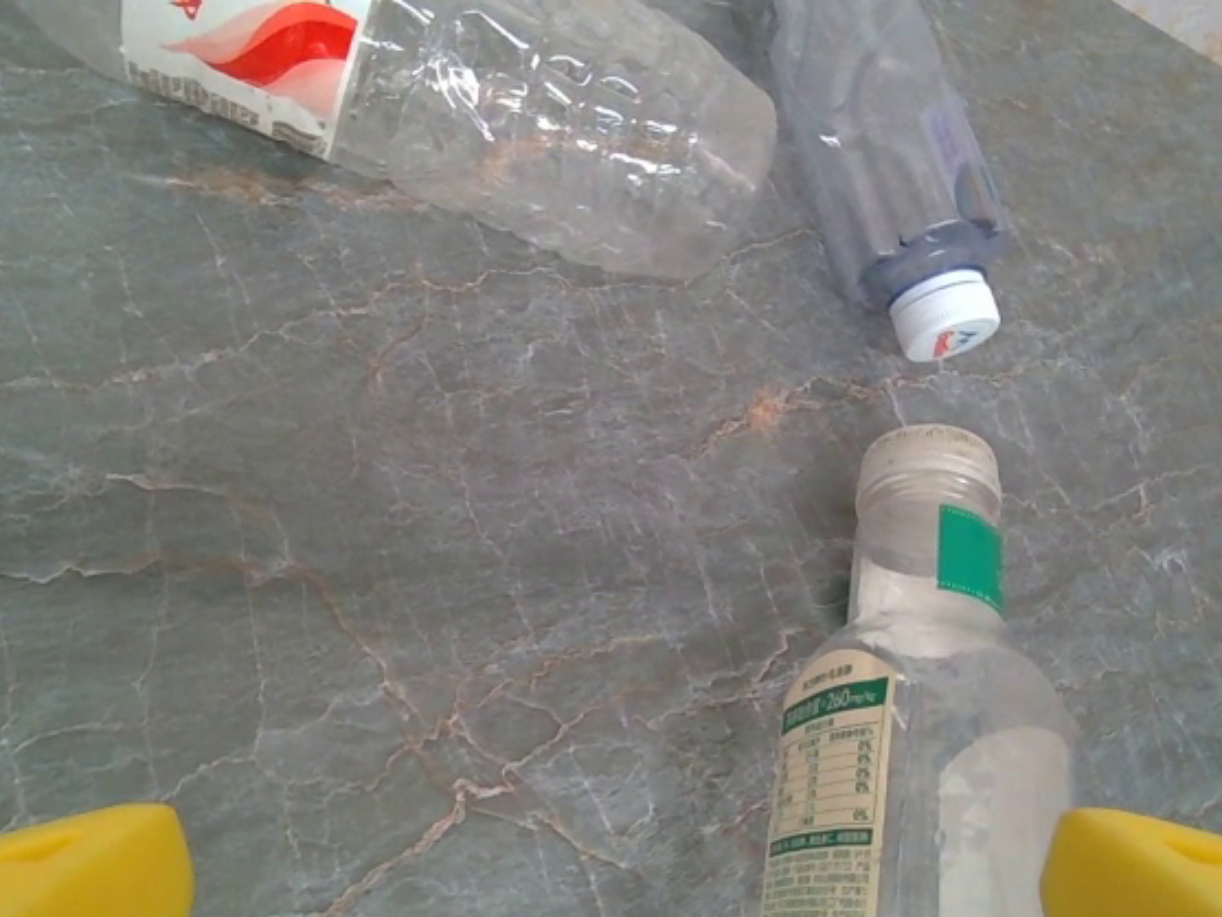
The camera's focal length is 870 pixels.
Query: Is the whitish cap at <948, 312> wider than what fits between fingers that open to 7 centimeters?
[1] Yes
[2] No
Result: 2
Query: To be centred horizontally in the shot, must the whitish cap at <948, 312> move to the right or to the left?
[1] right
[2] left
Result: 2
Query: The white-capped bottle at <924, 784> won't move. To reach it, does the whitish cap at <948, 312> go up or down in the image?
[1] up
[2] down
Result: 2
